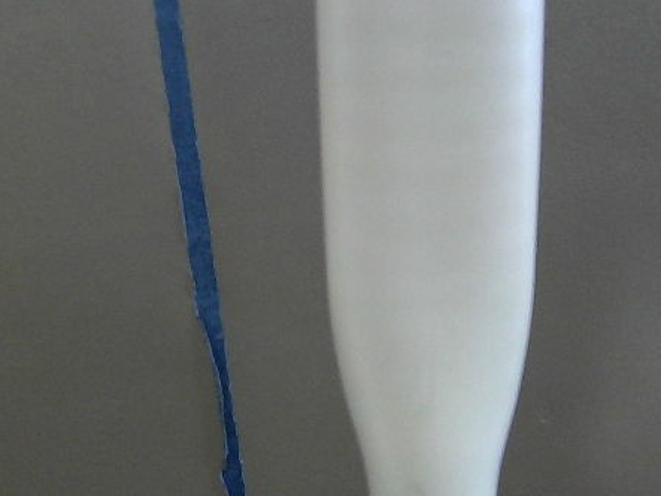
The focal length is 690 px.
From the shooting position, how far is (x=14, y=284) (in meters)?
0.287

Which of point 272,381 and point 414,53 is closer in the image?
point 414,53

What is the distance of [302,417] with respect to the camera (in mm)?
272

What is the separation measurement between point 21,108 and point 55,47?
28 mm

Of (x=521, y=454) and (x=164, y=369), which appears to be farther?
(x=164, y=369)

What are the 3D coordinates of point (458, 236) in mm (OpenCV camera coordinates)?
(24, -2, 130)

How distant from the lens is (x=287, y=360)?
271 millimetres

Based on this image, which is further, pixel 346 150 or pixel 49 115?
pixel 49 115

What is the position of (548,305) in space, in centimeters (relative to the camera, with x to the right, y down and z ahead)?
(8.0, 2.1, 25.1)

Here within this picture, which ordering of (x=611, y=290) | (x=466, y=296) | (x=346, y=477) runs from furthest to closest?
(x=346, y=477) → (x=611, y=290) → (x=466, y=296)

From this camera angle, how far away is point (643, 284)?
0.800 ft

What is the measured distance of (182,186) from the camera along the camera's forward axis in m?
0.270

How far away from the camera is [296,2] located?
0.832 ft

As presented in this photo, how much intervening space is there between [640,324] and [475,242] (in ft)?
0.479

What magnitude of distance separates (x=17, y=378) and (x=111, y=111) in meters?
0.118

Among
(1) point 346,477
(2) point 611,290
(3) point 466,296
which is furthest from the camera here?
(1) point 346,477

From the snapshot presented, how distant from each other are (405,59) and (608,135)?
135 mm

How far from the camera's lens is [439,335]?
0.127 m

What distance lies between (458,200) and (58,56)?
20.2 cm

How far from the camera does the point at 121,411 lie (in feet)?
0.938

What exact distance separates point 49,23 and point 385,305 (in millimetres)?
208

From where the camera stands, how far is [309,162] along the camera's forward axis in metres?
0.260

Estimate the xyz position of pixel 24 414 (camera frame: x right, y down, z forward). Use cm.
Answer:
(-12.7, 6.9, 29.4)
